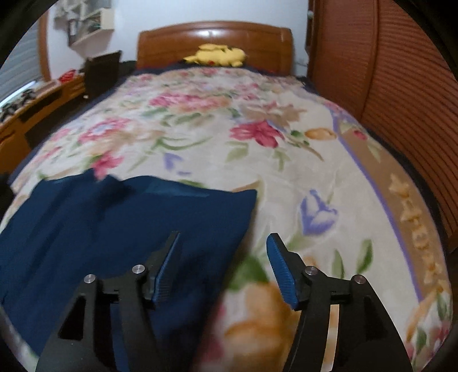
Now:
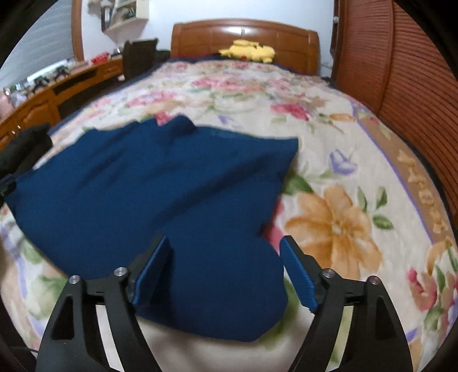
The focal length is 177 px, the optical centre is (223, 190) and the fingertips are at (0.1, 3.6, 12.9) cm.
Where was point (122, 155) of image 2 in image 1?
[59, 232]
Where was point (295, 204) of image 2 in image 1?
[241, 303]
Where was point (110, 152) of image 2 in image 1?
[50, 225]
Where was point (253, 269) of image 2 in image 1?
out of view
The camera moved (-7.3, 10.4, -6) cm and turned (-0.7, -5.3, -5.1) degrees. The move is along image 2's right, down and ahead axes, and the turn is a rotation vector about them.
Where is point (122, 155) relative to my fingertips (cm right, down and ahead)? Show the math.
Same point in image 1: (59, 232)
Lens distortion: too large to triangulate
Depth: about 25.8 cm
Right of the camera: about -17.1 cm
Down from the camera: about -5.8 cm
Offset = (right, down, depth) - fingertips = (-17.1, -5.8, 25.8) - (0.1, 3.6, 12.9) = (-17.2, -9.4, 12.9) cm
Would the fingertips close on that exact spot? no
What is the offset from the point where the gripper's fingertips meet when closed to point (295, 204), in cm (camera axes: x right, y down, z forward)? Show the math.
Same point in image 1: (241, 303)
Lens distortion: too large to triangulate
Depth: about 22.3 cm
Right of the camera: about 9.6 cm
Down from the camera: about 1.9 cm
Offset = (right, down, depth) - fingertips = (9.6, 1.9, 22.3) - (0.1, 3.6, 12.9) = (9.5, -1.7, 9.4) cm
Would the fingertips close on that exact spot? no
